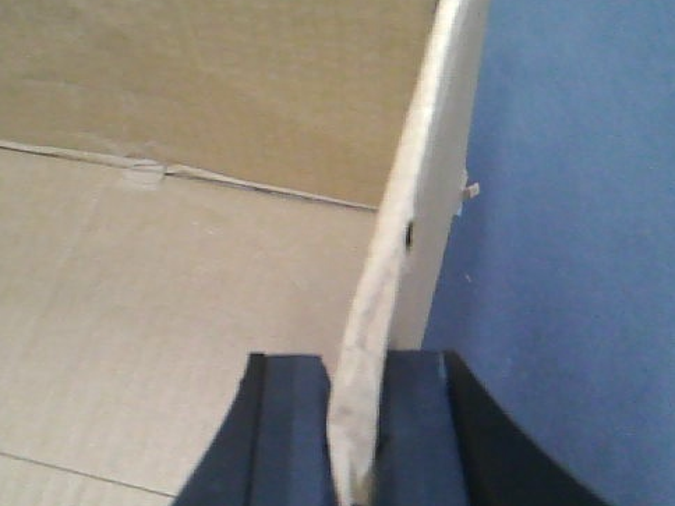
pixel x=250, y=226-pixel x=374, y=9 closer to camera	Pixel x=374, y=9
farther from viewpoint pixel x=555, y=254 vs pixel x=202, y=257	Pixel x=555, y=254
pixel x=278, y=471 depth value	84 mm
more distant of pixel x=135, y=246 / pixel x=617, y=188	Pixel x=617, y=188
